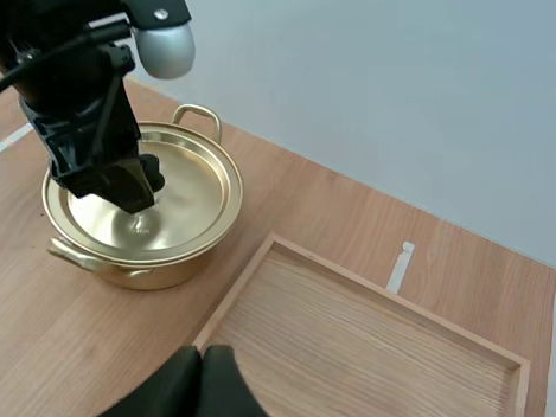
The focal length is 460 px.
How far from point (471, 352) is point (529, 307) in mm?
102

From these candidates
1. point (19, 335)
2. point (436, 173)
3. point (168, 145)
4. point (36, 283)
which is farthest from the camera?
point (436, 173)

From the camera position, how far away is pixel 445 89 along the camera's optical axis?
43.7 centimetres

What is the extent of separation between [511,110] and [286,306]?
10.49 inches

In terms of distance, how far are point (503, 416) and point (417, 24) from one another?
13.37 inches

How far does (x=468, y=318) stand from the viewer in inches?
17.61

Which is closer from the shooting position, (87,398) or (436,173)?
(87,398)

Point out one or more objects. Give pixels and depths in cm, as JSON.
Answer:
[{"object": "pot", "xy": [130, 267], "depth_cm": 34.1}]

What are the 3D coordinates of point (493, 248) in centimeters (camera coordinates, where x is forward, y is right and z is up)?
(51.5, 23.8, -4.5)

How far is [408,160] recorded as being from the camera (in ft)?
1.652

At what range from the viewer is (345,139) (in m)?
0.523

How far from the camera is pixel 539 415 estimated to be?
1.283 feet

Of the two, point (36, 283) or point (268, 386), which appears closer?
point (268, 386)

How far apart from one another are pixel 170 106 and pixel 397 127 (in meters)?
0.285

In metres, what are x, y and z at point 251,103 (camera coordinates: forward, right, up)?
(0.549, -0.031, 0.123)

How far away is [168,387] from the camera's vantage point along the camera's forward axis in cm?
8.4

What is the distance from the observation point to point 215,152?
1.435 ft

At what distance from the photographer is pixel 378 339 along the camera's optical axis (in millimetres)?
406
